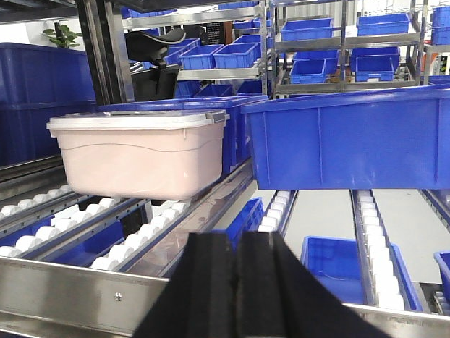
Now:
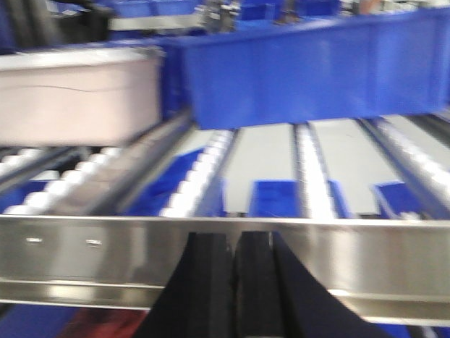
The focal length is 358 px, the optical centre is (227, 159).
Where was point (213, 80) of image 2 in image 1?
[274, 144]
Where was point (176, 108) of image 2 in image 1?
[236, 163]
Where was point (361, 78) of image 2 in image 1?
[423, 149]
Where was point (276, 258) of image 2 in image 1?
on the gripper
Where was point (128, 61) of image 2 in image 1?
[197, 126]
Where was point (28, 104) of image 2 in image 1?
[110, 160]
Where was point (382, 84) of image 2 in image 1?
[445, 156]
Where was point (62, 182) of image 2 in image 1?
[135, 236]
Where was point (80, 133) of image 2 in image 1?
[151, 188]
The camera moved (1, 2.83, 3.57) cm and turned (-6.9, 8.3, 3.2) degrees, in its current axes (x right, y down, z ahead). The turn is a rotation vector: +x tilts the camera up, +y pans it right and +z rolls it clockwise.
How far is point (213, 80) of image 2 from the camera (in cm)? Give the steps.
Same point in image 1: (274, 144)
Lens distortion: small
Without the rotation = (274, 144) rotated by (6.9, -8.3, -3.2) degrees = (220, 99)
Disparity in y = 99 - 80 = 19 px
Pixels from centre = 99 - 159 = -60 px
Depth = (focal length * move down - pixels from centre * move ahead) / disparity = (358 * 2.83 - (-60) * 3.57) / 19 = (1013.14 - (-214.2)) / 19 = 1227.34 / 19 = 64.6 cm
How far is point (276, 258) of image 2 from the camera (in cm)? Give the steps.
Same point in image 1: it moves with the camera, so can't triangulate
Depth ~ 9.9 cm
